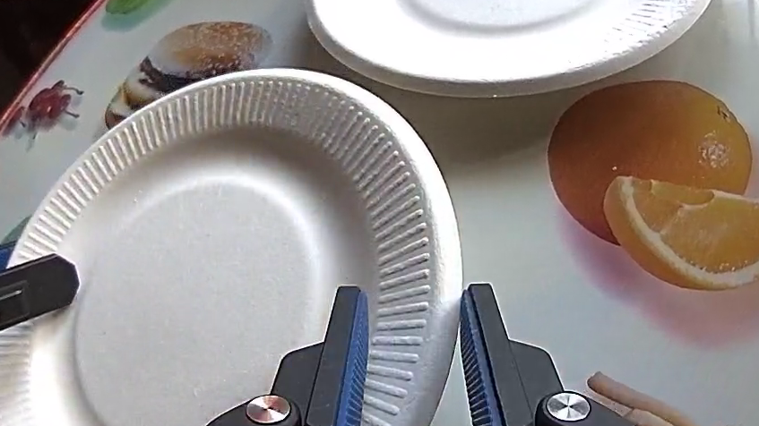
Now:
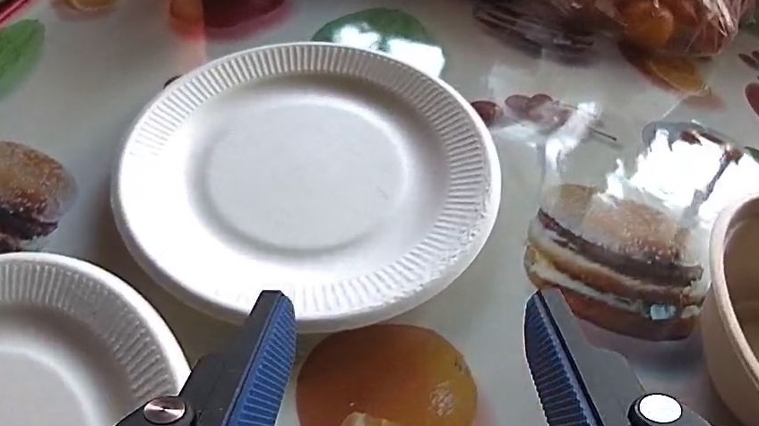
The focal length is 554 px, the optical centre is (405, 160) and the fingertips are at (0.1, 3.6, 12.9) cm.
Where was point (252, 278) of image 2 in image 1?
[482, 56]
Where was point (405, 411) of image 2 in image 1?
[675, 168]
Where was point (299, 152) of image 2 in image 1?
out of view
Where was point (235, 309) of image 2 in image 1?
[471, 83]
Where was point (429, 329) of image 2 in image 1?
[681, 81]
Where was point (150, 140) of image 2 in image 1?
out of view
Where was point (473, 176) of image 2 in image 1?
out of view
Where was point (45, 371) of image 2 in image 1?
[249, 196]
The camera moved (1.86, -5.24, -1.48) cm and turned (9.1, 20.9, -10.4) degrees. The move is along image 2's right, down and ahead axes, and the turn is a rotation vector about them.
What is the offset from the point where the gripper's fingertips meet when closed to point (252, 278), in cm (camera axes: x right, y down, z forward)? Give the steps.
Same point in image 1: (482, 56)
Lens distortion: small
Corrected for the turn = (482, 56) rotated by (-9.1, -20.9, 10.4) degrees = (288, 142)
Disparity in y = 142 - 278 = -136 px
Pixels from centre = 142 - 160 = -18 px
Depth = (focal length * move down - pixels from centre * move ahead) / disparity = (554 * (-5.24) - (-18) * (-1.48)) / (-136) = (-2902.96 - 26.64) / (-136) = -2929.6 / (-136) = 21.5 cm
Right of the camera ≈ -6.2 cm
Down from the camera ≈ 4.8 cm
From the fingertips = (right, down, depth) - fingertips = (-6.2, 4.8, 21.5) - (0.1, 3.6, 12.9) = (-6.3, 1.2, 8.6) cm
Between the fingers? no
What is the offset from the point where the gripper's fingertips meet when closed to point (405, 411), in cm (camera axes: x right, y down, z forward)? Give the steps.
Same point in image 1: (675, 168)
Lens distortion: too large to triangulate
Depth ≈ 18.4 cm
Right of the camera ≈ 0.0 cm
Down from the camera ≈ 9.0 cm
From the fingertips = (right, down, depth) - fingertips = (0.0, 9.0, 18.4) - (0.1, 3.6, 12.9) = (-0.1, 5.4, 5.5) cm
Between the fingers? no
